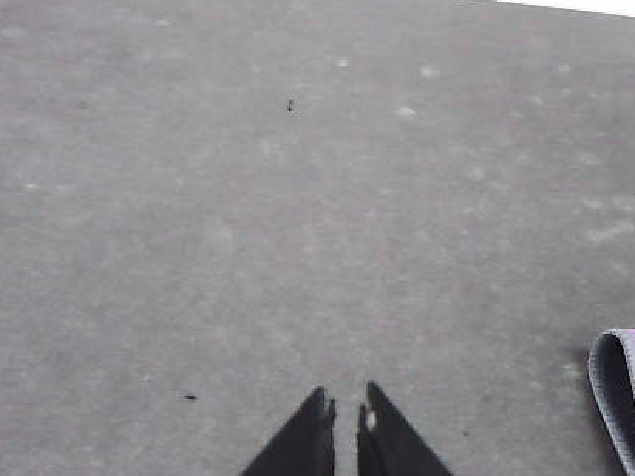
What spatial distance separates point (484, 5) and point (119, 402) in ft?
1.869

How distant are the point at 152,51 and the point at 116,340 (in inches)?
11.85

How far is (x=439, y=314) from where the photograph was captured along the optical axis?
30.8 centimetres

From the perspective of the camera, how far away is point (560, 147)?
1.480 feet

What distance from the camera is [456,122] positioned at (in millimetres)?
468

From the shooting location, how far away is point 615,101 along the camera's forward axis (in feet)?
1.708

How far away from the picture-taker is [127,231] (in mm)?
340

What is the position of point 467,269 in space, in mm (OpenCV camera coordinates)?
(73, 15, 337)

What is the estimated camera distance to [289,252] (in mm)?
336

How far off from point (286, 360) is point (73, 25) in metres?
0.383

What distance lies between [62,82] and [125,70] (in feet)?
0.146

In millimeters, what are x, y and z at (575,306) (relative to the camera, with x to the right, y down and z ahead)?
(119, 32, 321)

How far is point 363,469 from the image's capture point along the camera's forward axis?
0.104m

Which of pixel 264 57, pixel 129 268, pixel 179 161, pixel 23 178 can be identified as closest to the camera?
pixel 129 268

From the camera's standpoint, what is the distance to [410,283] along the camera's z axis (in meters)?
0.324

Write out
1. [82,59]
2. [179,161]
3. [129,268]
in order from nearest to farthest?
[129,268] → [179,161] → [82,59]

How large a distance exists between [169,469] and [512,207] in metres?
0.237

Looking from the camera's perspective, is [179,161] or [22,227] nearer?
[22,227]

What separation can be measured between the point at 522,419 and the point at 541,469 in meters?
0.022

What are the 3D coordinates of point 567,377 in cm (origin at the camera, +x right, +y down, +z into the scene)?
(10.2, 5.7, 28.3)

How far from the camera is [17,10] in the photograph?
0.562m

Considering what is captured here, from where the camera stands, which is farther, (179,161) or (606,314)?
(179,161)

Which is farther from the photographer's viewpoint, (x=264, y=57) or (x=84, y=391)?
(x=264, y=57)
